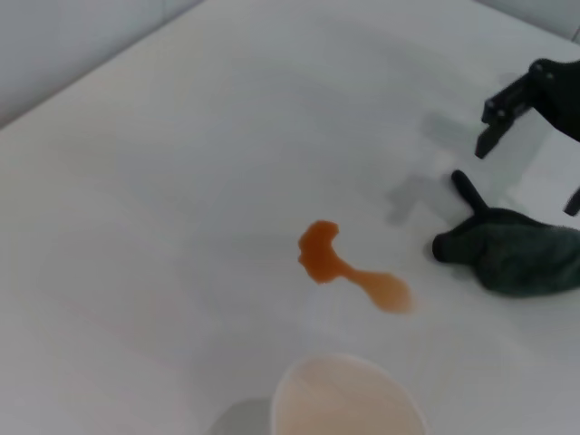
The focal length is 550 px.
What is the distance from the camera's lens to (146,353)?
330 mm

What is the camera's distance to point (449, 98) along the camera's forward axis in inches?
23.40

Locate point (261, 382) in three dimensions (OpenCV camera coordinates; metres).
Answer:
(-0.014, 0.098, 0.333)

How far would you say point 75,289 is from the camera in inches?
13.76

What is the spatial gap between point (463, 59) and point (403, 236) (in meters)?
0.32

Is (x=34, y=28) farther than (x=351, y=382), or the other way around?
(x=34, y=28)

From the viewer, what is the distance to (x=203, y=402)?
1.044 ft

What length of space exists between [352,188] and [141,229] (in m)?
0.18

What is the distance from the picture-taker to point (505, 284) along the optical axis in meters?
0.41

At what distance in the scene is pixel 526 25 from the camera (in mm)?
761

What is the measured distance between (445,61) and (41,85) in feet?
1.44

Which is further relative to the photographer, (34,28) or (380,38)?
(380,38)

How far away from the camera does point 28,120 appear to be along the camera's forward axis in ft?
1.45

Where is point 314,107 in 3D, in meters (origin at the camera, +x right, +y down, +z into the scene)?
(0.030, -0.109, 0.534)

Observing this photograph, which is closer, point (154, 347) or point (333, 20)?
point (154, 347)

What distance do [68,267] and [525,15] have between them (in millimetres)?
709

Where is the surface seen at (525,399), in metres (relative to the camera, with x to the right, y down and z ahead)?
(0.157, 0.117, 0.364)

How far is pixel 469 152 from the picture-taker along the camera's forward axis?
53.6cm

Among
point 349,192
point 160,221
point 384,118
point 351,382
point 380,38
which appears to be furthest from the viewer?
point 380,38

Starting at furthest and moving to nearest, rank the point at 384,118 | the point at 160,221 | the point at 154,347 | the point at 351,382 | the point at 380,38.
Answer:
1. the point at 380,38
2. the point at 384,118
3. the point at 160,221
4. the point at 154,347
5. the point at 351,382

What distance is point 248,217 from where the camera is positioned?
0.42 metres

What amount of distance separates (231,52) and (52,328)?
34.4 cm

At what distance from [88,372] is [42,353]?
0.03 metres
